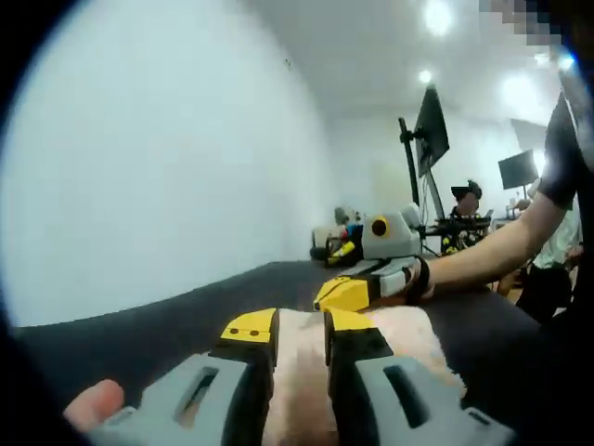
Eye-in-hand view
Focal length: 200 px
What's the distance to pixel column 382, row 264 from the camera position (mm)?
Pixel column 382, row 264 appears at a camera distance of 248mm.
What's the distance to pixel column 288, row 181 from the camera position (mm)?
Pixel column 288, row 181 appears at a camera distance of 1041mm.
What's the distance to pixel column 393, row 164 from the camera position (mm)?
Pixel column 393, row 164 appears at a camera distance of 2125mm.
